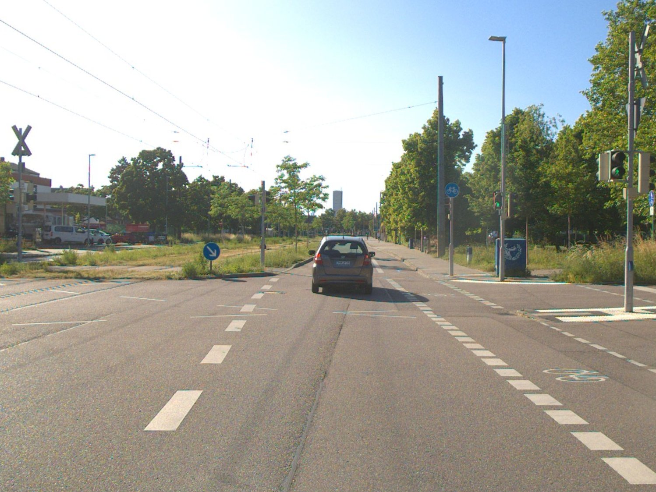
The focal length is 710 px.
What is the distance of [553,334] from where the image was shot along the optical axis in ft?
37.4

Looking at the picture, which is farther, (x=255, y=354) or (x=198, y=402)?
(x=255, y=354)

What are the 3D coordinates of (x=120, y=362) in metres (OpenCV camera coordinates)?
(-2.52, 1.36, 8.82)

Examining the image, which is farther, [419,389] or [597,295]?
[597,295]

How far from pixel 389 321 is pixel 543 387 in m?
6.11

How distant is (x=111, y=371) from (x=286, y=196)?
122 feet

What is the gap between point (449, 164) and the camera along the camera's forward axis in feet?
187

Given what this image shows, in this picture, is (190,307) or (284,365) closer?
(284,365)

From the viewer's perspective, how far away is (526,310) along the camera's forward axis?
1515cm

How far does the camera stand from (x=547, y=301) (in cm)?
1739

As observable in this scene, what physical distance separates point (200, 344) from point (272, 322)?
2.69 metres

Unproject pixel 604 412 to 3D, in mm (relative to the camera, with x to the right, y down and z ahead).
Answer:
(2481, 1418, 6220)

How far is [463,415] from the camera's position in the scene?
6.17 meters

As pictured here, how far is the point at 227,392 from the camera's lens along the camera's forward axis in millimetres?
7141

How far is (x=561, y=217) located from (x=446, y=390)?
42.3 m

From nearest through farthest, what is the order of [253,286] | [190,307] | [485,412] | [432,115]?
[485,412]
[190,307]
[253,286]
[432,115]

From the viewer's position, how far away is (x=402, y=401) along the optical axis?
22.1 feet

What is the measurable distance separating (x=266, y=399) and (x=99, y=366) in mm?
2556

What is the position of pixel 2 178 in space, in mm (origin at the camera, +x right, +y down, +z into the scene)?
(-26907, -5356, 60384)

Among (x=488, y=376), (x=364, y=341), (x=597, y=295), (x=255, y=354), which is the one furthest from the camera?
(x=597, y=295)

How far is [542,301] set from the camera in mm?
17432

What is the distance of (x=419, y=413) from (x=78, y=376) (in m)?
3.85

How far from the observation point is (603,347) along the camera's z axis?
10.0 m
